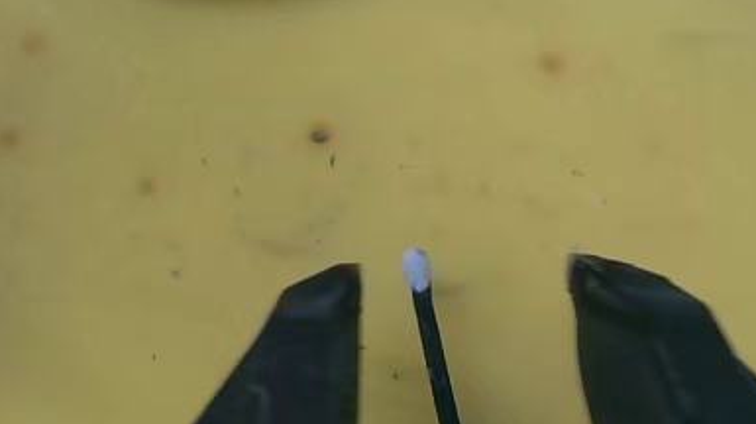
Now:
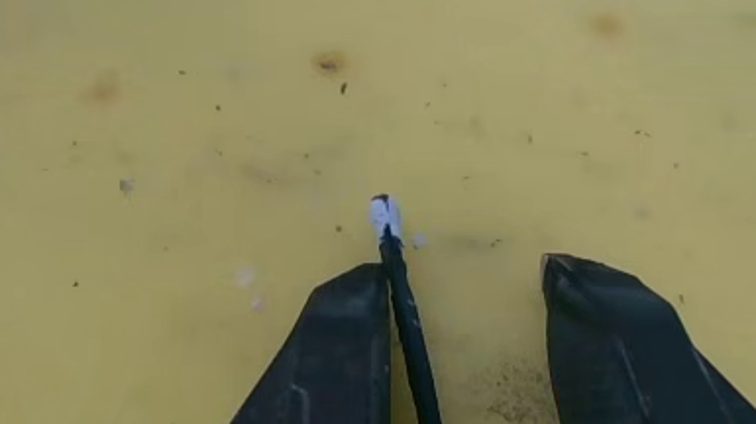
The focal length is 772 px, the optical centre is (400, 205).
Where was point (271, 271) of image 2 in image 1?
hidden
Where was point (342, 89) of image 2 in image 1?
[331, 161]
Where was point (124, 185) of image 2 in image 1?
[174, 271]
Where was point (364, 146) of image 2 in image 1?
[353, 212]
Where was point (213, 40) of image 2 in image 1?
[224, 124]
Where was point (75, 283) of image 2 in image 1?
[152, 356]
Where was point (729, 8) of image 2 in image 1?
[662, 28]
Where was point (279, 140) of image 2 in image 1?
[286, 215]
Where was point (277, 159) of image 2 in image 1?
[287, 233]
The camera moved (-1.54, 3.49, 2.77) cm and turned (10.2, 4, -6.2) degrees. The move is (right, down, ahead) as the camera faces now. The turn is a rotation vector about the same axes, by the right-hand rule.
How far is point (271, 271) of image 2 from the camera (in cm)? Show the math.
In image 1: hidden, so can't triangulate
Estimated depth ≈ 10.2 cm
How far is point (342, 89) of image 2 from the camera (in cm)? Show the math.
In image 1: (331, 161)
Lens distortion: small
With the camera's turn undone = (331, 161) rotated by (-10.2, -4, 6.2) degrees = (273, 289)
Disparity in y = 289 - 89 = 200 px
Pixels from centre = 289 - 205 = 84 px
Depth = (focal length * move down - pixels from centre * move ahead) / disparity = (772 * 3.49 - 84 * 2.77) / 200 = (2694.28 - 232.68) / 200 = 2461.6 / 200 = 12.3 cm
